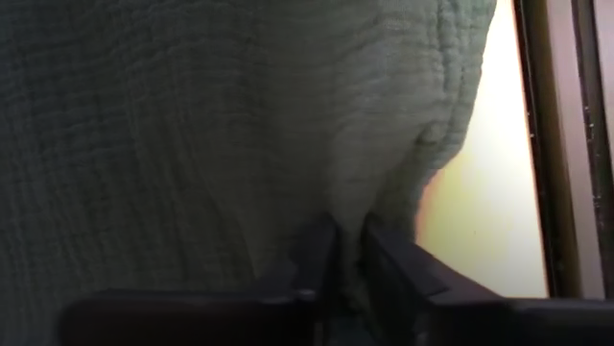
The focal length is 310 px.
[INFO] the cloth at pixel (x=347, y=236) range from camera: 10.2 cm
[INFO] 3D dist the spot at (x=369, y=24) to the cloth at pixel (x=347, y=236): 6.9 cm
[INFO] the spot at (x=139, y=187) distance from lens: 11.5 cm
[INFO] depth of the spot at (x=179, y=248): 11.6 cm
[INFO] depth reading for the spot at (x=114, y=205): 11.5 cm
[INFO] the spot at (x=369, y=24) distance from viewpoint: 9.9 cm
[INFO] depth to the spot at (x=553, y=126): 10.2 cm
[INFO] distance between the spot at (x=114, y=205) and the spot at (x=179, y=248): 2.9 cm
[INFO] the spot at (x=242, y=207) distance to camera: 11.0 cm
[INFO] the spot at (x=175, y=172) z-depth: 11.3 cm
